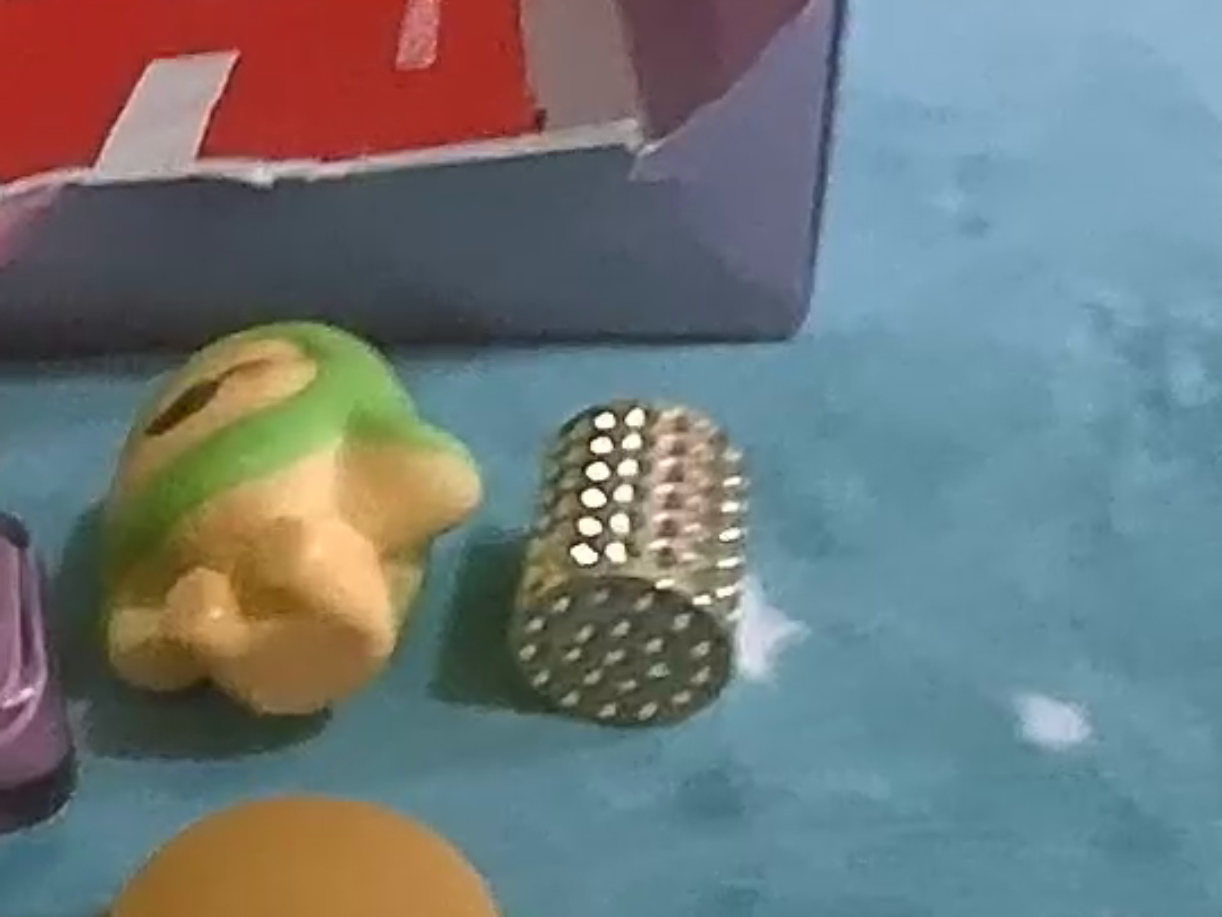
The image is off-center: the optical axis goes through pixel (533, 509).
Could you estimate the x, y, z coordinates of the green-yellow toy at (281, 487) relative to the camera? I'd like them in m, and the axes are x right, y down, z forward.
[-0.027, -0.008, 0.143]
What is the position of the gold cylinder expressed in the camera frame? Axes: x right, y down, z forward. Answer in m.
[0.010, 0.001, 0.146]
